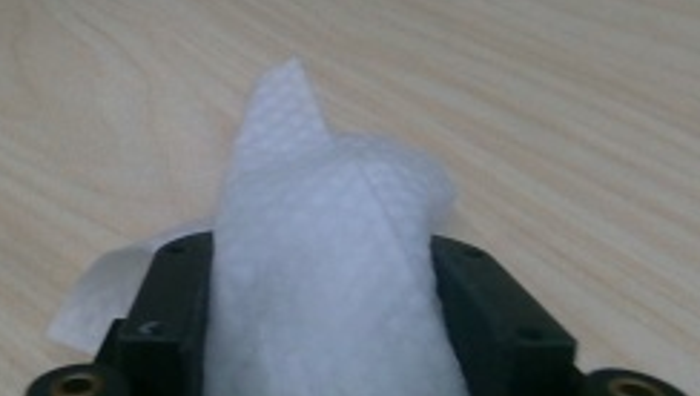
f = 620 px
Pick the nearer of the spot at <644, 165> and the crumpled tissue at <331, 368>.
the crumpled tissue at <331, 368>
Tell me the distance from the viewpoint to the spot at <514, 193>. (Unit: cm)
13.6 cm
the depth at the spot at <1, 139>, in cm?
12.2 cm
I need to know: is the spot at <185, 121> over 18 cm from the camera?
no
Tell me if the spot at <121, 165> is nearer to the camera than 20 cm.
yes
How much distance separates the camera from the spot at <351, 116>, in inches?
5.5 in
